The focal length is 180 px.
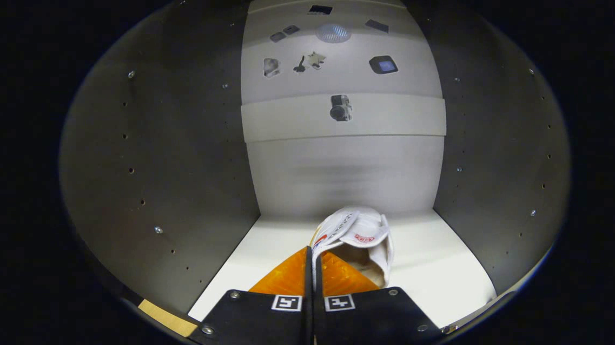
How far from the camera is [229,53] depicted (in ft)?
0.670

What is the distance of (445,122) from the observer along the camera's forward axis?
0.221m

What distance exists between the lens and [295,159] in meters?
0.302

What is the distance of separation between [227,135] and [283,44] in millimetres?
216

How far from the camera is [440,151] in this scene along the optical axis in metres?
0.245

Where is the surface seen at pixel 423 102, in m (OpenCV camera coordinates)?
(0.192, -0.135, 0.227)

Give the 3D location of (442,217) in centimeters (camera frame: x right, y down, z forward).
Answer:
(23.9, 9.2, 23.9)

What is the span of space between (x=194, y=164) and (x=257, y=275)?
17.2cm

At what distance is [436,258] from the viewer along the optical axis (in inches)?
6.34

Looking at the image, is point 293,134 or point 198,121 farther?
point 293,134

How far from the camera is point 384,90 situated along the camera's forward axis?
239 mm

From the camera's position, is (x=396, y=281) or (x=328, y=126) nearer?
(x=396, y=281)

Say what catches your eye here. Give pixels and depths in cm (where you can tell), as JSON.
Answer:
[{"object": "open shoe cabinet", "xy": [266, 249], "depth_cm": 23.6}, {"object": "red tongue label", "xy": [361, 238]}]

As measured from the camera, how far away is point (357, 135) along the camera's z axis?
271 millimetres

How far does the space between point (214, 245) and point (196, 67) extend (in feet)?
0.852

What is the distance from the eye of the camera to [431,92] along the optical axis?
21.8cm

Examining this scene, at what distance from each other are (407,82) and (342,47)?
13.1 cm
